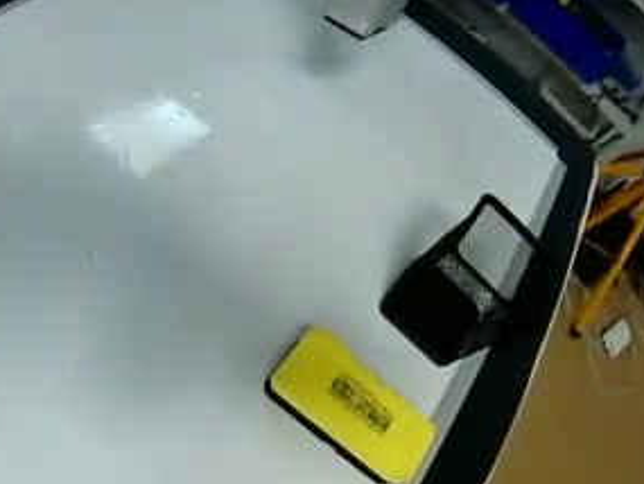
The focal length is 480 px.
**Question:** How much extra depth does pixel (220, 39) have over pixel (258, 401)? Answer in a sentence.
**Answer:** Pixel (220, 39) is 16.8 centimetres farther back.

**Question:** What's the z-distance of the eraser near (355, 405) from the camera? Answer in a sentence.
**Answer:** Its depth is about 27.9 centimetres.

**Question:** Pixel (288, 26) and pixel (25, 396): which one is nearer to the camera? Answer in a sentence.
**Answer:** The closer one is pixel (25, 396).

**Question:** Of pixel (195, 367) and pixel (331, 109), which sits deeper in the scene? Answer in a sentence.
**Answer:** Pixel (331, 109), it's more distant.

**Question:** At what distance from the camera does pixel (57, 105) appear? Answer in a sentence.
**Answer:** Pixel (57, 105) sits about 34.3 centimetres away.

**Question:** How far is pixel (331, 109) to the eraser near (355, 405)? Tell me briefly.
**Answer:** ~28.9 centimetres

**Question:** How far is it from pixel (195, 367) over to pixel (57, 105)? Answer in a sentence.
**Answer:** My estimate is 25.0 centimetres.

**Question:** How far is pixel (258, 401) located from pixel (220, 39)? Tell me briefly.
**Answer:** About 35.8 centimetres apart.

